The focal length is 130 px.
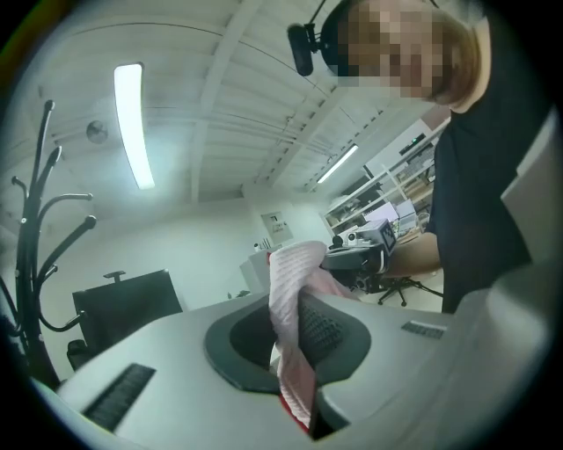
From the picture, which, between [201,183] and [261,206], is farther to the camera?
[261,206]

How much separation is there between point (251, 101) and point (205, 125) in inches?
22.82

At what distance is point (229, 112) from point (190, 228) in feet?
5.409

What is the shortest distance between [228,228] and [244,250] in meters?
0.450

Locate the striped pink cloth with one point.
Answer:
(289, 325)

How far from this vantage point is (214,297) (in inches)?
60.59

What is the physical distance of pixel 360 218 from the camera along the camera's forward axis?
3112 mm

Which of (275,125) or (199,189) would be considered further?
(199,189)

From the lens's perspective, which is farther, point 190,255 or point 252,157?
point 252,157

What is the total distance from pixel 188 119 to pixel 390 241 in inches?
61.00

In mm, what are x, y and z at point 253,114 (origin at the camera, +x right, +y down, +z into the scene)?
(-338, -1301, 1314)

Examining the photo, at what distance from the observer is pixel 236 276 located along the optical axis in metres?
1.831

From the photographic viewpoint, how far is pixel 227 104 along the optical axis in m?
1.052

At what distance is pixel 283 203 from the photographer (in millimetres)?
2846

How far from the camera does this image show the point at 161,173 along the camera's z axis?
1.334 metres

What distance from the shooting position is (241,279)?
6.061 feet

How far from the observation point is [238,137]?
153.2 cm

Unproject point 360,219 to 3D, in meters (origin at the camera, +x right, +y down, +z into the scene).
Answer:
(2.000, -0.096, 3.117)
